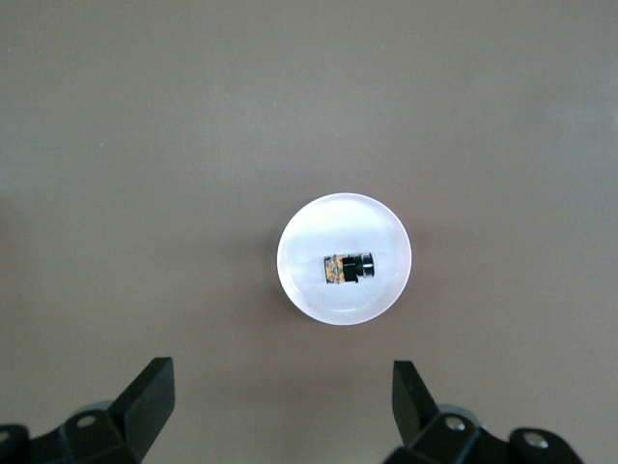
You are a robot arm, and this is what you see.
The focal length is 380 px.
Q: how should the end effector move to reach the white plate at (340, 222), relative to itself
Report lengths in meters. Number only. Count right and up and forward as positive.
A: (0.054, 0.033, 0.362)
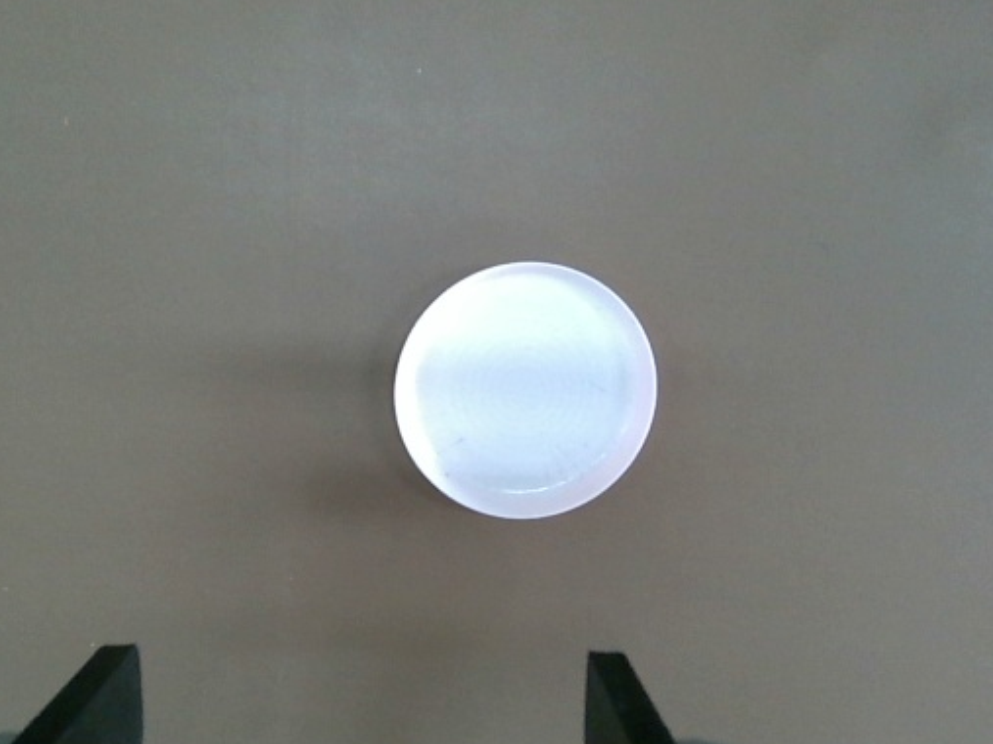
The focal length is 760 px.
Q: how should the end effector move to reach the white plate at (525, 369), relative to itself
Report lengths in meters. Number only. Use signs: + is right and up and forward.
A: (0.090, 0.032, 0.387)
